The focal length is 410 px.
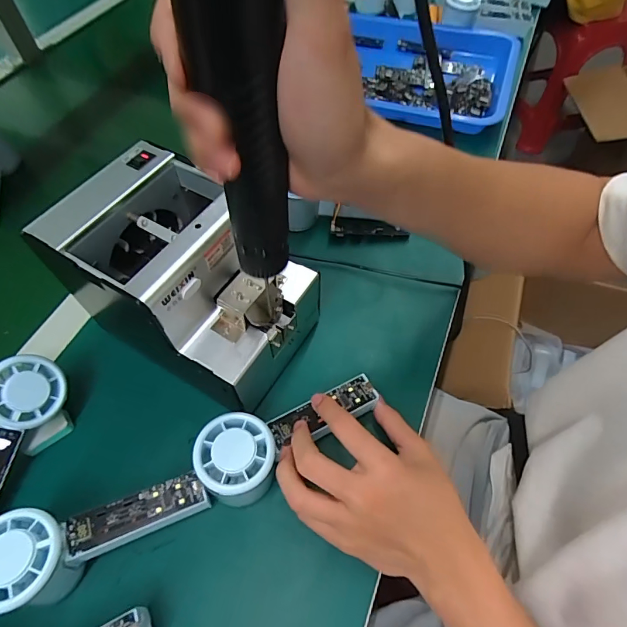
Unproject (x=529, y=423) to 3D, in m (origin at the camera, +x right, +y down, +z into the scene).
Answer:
(0.209, 0.107, 0.399)

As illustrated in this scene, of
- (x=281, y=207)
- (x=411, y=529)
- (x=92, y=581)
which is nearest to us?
(x=281, y=207)

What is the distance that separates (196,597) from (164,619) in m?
0.02

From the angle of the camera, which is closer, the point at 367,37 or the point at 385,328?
the point at 385,328

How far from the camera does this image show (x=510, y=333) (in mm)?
843

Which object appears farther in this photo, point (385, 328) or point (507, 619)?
point (385, 328)

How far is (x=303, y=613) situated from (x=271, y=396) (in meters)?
0.17

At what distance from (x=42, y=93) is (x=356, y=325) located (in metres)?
0.73

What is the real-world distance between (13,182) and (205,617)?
592mm

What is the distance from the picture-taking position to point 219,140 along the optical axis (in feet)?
0.60

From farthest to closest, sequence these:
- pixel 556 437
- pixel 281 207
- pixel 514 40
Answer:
pixel 514 40, pixel 556 437, pixel 281 207

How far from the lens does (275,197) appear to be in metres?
0.24

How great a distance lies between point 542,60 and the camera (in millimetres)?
1671

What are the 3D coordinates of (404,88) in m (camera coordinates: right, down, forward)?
(0.138, -0.341, 0.622)

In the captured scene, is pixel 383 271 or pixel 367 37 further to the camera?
pixel 367 37

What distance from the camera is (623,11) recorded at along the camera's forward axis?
1349 millimetres

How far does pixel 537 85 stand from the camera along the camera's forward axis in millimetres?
1778

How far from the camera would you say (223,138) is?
0.18 meters

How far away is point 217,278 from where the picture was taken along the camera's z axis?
35.1cm

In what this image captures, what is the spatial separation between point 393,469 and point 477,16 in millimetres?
746

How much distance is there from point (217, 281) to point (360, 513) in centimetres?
21.1

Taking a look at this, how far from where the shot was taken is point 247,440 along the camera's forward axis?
0.980 feet

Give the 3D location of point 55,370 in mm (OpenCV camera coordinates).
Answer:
(-218, 48, 348)
